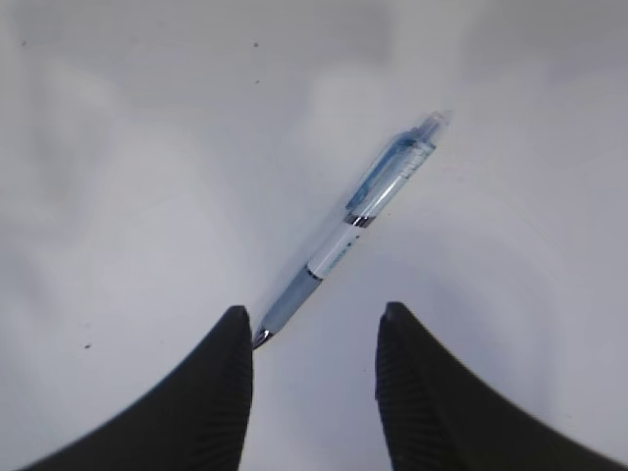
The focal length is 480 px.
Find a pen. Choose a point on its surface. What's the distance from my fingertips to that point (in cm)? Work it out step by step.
Where the fingertips would meet: at (311, 317), depth ≈ 12.1 cm
Pen: at (413, 146), depth ≈ 22.1 cm
Forward = object depth − fingertip depth = 22.1 − 12.1 = 10.0 cm
Right of the fingertips ≈ 4.6 cm
Down from the fingertips ≈ -5.8 cm
Distance = √(forward² + right² + down²) = √(10.0² + 4.6² + (-5.8)²) = 12.4 cm
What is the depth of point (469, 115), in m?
0.222
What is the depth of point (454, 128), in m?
0.224
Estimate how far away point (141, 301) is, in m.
0.260
